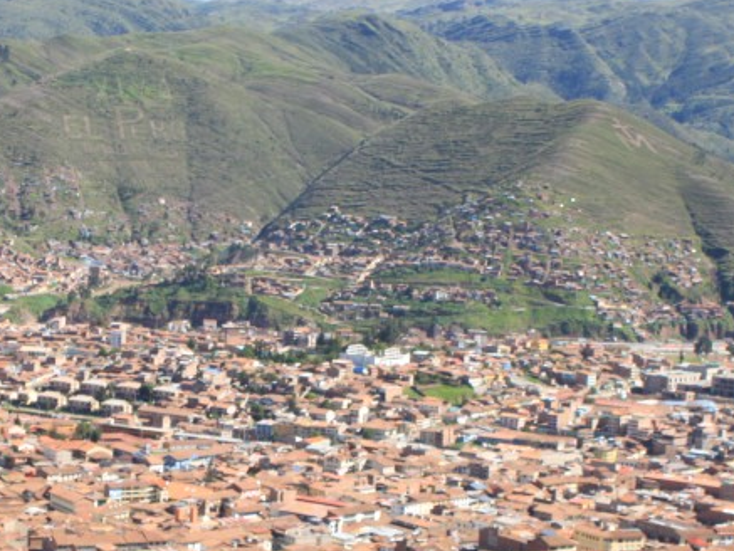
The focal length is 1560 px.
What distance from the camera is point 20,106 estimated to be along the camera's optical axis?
77.4 metres

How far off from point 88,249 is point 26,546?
144 ft

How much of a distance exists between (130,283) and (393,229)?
1079 cm

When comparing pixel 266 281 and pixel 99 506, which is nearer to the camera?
pixel 99 506

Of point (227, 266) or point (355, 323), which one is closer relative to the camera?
point (355, 323)

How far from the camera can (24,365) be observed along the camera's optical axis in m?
41.3

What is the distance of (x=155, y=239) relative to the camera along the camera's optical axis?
6930 centimetres

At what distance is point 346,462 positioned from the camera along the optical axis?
3174 cm

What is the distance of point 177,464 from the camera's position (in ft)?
102

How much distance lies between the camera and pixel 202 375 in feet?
137

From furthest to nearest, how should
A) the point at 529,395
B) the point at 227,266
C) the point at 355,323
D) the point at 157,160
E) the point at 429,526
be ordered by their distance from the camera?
the point at 157,160 → the point at 227,266 → the point at 355,323 → the point at 529,395 → the point at 429,526

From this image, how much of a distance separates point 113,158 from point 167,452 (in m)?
44.4

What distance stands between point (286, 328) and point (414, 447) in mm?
17751

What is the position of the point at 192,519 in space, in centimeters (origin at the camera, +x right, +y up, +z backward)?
(-296, -414, -2617)

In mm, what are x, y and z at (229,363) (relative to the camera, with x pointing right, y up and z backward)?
(-3879, -2481, -43792)

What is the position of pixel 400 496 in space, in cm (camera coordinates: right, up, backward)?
(62, -406, -2866)

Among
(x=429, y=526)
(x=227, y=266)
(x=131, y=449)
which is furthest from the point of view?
(x=227, y=266)

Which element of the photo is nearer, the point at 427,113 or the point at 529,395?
the point at 529,395

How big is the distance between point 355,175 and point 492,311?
817 inches

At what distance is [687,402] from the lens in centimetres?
4134

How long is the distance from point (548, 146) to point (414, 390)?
27977 millimetres

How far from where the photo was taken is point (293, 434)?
3555 cm

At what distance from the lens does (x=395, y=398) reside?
39.3m
